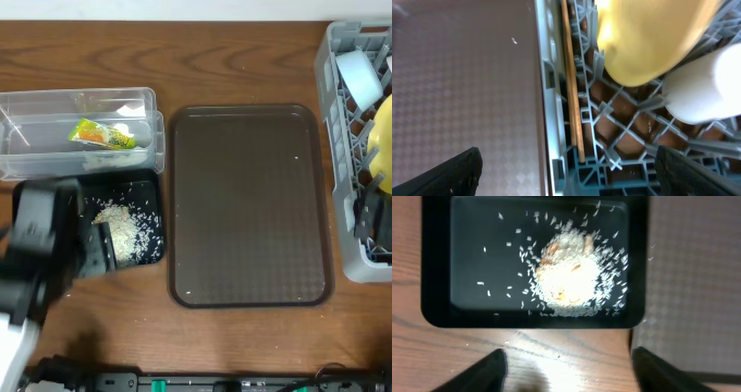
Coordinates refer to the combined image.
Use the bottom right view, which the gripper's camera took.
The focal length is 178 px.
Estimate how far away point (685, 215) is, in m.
0.269
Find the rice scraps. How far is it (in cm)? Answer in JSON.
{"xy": [569, 278], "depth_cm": 24.0}
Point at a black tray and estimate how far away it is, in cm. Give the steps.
Pixel: (436, 261)
Opposite edges: (421, 262), (645, 262)
Apparent size = 645 - 421 = 224 px
Physical size ~ 27.4 cm
Depth = focal length * physical size / apparent size = 178 * 27.4 / 224 = 21.8 cm
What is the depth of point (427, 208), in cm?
20.2
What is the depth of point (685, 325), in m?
0.276
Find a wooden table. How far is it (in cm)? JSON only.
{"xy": [425, 354], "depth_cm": 24.1}
